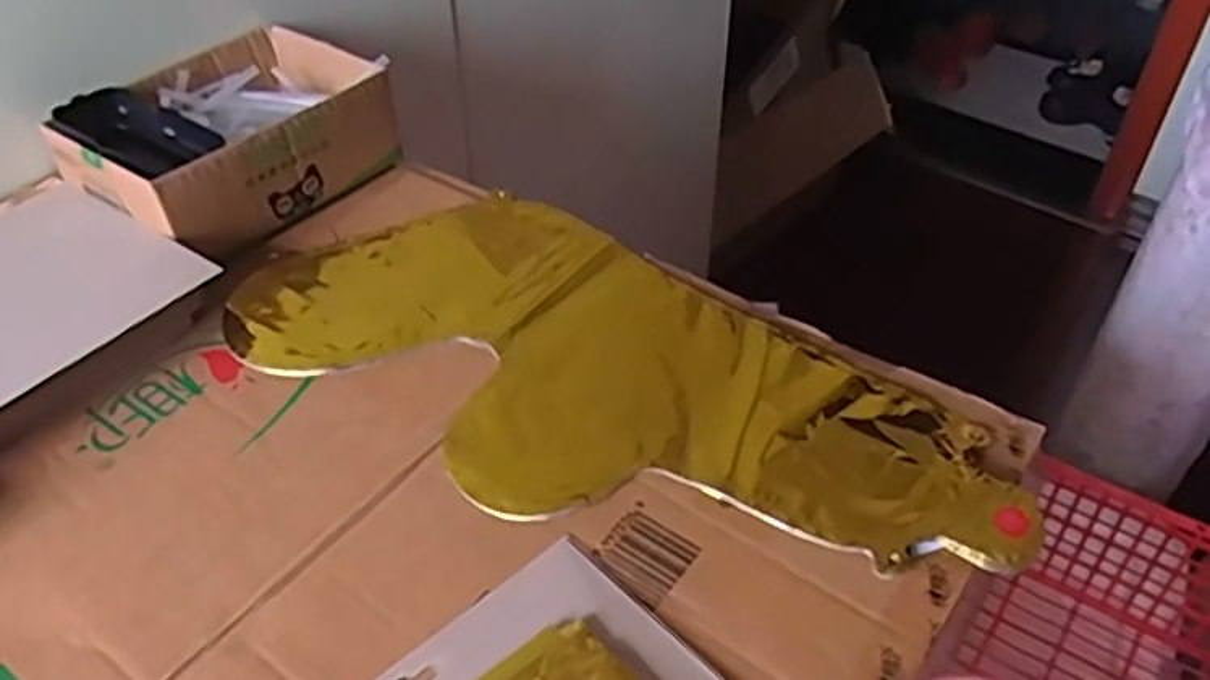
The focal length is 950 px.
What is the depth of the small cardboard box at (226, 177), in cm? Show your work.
Opposite edges: (88, 191), (386, 61)
Physical size ≈ 21.7 cm
Size in the image = √((386 - 88)² + (191 - 61)²) = 325 px
Depth = focal length · physical size / size in the image = 950 · 21.7 / 325 = 63.4 cm
